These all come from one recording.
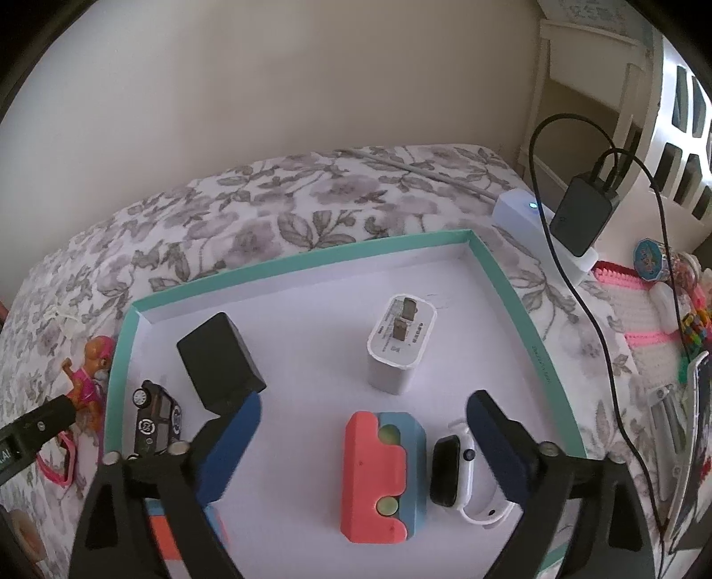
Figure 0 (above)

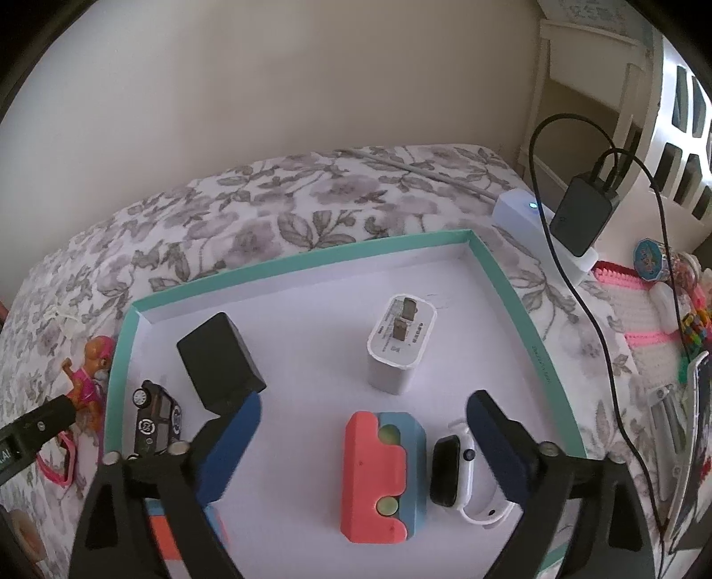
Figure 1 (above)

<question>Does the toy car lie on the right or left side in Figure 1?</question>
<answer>Left</answer>
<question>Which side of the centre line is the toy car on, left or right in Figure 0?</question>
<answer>Left</answer>
